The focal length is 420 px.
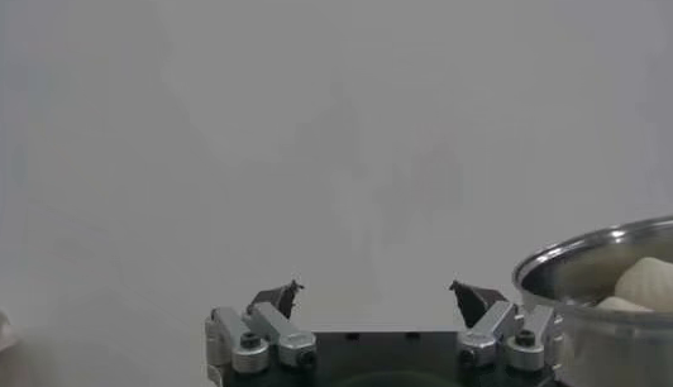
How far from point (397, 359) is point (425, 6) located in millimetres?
585

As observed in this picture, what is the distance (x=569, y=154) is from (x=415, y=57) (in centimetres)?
27.7

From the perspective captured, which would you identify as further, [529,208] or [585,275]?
[529,208]

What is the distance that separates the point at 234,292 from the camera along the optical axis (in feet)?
2.064

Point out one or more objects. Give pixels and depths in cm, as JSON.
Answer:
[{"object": "baozi", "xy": [660, 283], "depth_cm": 36.9}]

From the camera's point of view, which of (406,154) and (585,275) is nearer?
(585,275)

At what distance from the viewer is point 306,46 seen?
2.043ft

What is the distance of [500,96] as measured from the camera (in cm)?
61.8

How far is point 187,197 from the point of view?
0.625 metres

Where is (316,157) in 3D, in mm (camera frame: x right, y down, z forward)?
(-29, -54, 625)

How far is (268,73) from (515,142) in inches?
15.16

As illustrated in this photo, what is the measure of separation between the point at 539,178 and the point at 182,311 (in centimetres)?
57.4

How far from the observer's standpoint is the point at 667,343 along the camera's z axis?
0.239m

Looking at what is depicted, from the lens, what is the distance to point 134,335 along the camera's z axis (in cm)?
62.7

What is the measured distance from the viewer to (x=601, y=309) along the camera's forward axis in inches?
10.53

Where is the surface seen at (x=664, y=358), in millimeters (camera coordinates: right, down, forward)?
(199, 100, 241)

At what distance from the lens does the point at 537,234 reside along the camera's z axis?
0.624m
